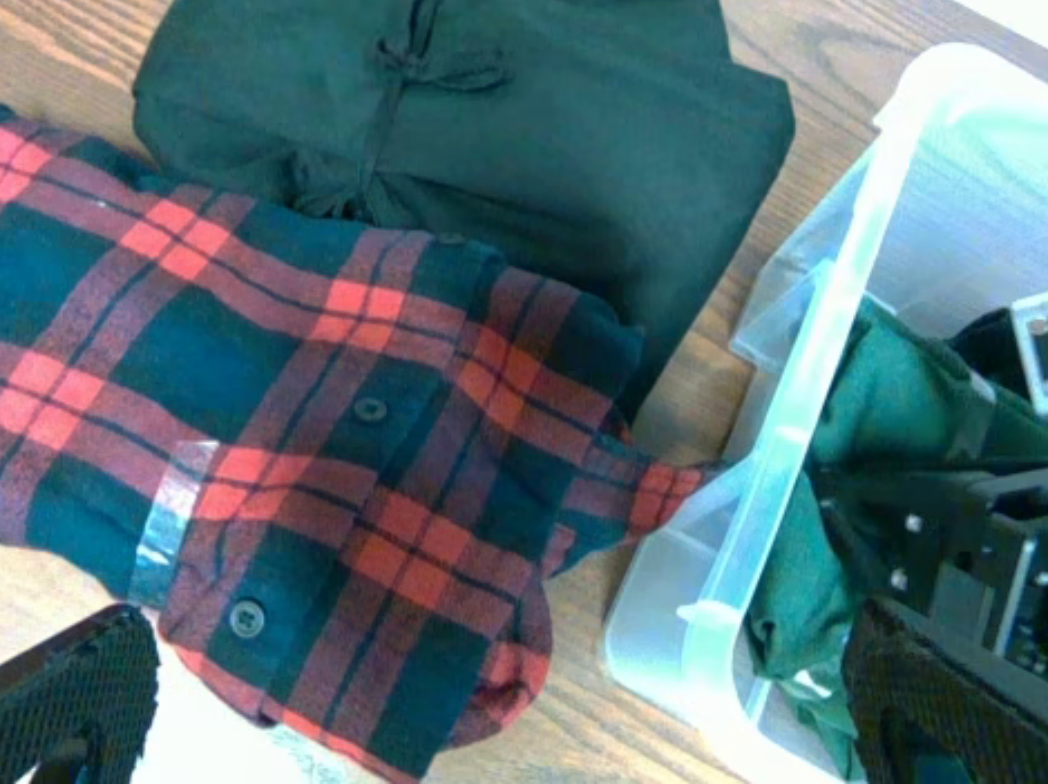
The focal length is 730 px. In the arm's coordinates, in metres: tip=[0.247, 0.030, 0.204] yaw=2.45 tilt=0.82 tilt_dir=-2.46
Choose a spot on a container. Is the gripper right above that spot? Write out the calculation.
Container: pixel (1004, 202)
Where the gripper would land: (387, 640)
Offset right in the picture ≈ 0.256 m
Offset up in the picture ≈ 0.180 m
Picture right, in the arm's axes = (cos(yaw), sin(yaw)) = (cos(2.45), sin(2.45)) = (-0.770, 0.638)
Picture up, in the arm's axes = (-sin(yaw), cos(yaw)) = (-0.638, -0.770)
Move = offset right × picture right + offset up × picture up = 0.256 × (-0.770, 0.638) + 0.180 × (-0.638, -0.770) = (-0.312, 0.025) m
Goal = tip + move = (0.247, 0.030) + (-0.312, 0.025) = (-0.065, 0.055) m
Distance to move = √((-0.312)² + 0.025²) = 0.313 m
Lined up (within 0.02 m)? 0.313 ≥ 0.02, so no
